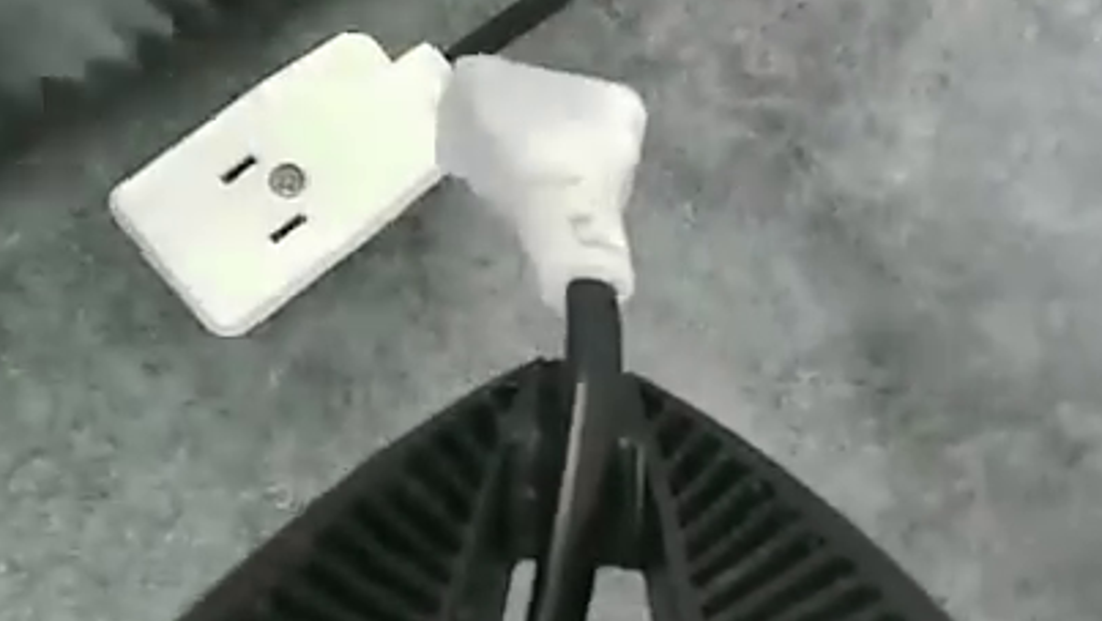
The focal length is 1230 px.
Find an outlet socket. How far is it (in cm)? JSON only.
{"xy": [272, 209], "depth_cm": 19.5}
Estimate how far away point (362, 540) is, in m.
0.10
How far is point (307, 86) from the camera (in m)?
0.20
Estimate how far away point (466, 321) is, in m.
0.22
